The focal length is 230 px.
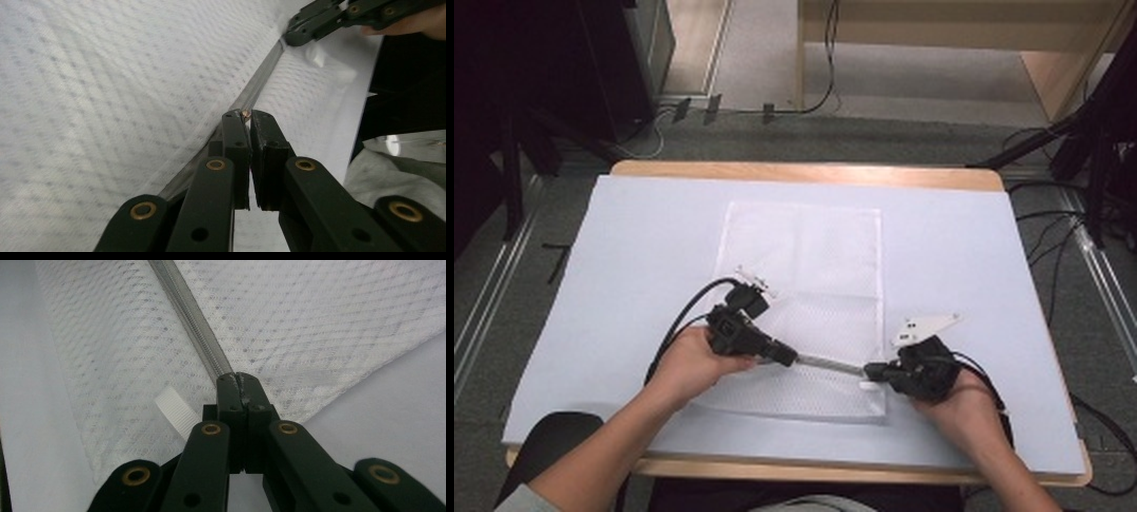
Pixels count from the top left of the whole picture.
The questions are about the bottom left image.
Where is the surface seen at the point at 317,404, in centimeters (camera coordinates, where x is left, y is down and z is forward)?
(-4.3, 0.8, 10.4)

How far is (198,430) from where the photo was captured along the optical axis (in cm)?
6.8

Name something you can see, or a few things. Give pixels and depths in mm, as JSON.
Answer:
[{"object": "zipper tape", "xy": [208, 345], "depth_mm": 108}]

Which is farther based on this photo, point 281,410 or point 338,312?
point 338,312

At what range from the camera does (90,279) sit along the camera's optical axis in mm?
160

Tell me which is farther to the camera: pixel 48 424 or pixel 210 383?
pixel 48 424

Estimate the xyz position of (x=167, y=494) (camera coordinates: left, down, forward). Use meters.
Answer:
(0.011, 0.022, 0.047)

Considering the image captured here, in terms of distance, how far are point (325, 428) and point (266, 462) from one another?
41 mm

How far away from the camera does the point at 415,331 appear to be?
0.11 m

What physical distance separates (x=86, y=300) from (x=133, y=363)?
0.08m

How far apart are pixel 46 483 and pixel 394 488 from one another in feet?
0.47

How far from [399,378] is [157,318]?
0.12m

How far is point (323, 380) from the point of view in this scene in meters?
0.11

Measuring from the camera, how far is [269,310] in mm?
132

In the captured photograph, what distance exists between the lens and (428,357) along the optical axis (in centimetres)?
10.5

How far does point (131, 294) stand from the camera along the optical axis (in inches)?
5.43

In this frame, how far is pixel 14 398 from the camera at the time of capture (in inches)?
5.48

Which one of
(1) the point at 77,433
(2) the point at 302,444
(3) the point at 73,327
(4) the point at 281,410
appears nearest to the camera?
(2) the point at 302,444
